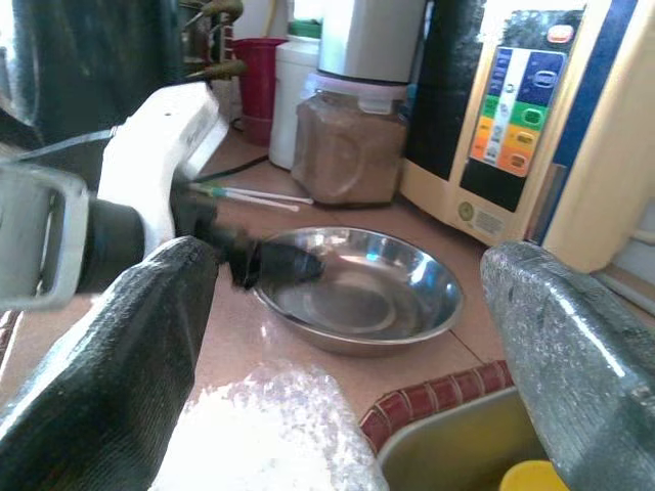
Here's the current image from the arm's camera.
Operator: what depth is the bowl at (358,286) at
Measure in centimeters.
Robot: 35.4 cm.
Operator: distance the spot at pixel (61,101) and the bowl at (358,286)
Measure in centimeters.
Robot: 30.5 cm.
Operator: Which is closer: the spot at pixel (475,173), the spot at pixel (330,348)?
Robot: The spot at pixel (330,348).
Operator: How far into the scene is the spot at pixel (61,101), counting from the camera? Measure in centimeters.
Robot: 35.4 cm.
